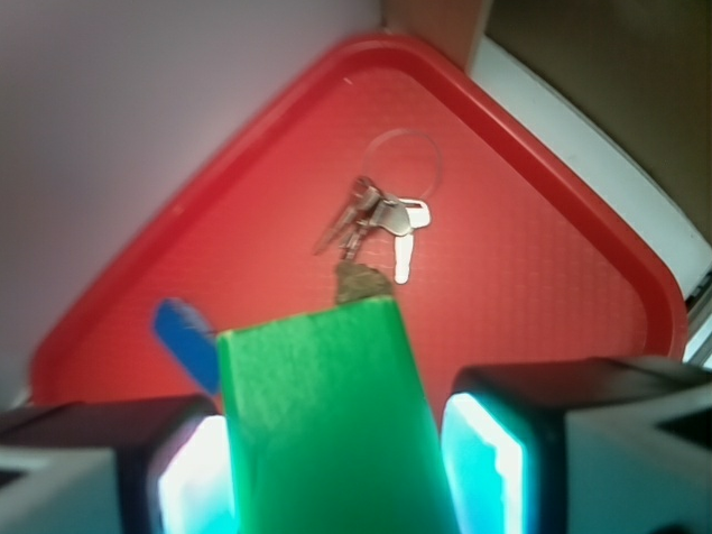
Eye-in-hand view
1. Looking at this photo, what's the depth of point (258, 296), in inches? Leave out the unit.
11
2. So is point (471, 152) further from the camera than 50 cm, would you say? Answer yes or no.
No.
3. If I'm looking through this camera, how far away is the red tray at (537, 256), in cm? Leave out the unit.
25
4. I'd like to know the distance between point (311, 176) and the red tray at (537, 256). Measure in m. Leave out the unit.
0.17
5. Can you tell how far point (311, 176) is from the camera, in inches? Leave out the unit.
11
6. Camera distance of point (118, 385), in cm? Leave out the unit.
28
